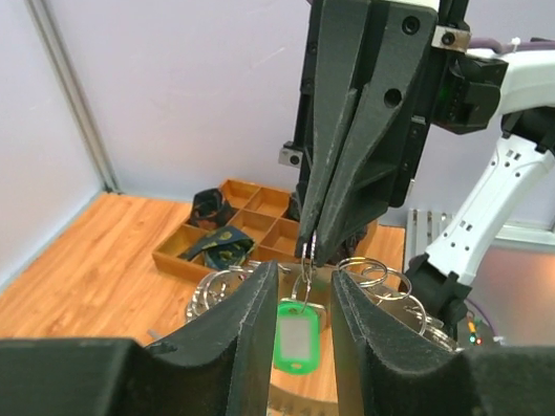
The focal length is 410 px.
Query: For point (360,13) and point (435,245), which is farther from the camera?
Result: Point (435,245).
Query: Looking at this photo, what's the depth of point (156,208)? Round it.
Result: 94cm.
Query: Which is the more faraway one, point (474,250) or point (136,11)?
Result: Point (136,11).
